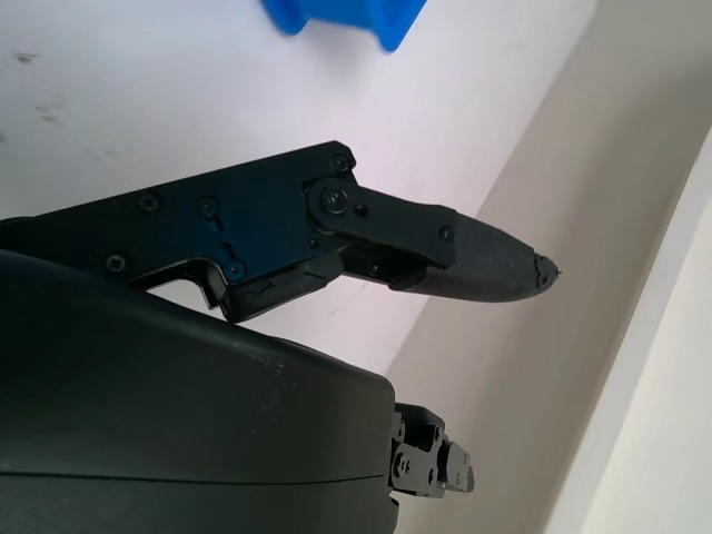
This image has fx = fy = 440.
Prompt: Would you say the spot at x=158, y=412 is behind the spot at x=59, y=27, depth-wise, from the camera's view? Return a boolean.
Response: False

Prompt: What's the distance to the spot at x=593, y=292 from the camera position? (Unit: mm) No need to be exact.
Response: 508 millimetres

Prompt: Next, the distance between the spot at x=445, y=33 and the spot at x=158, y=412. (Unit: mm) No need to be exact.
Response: 416 millimetres

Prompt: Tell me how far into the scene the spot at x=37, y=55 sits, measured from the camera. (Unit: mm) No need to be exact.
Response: 159 millimetres

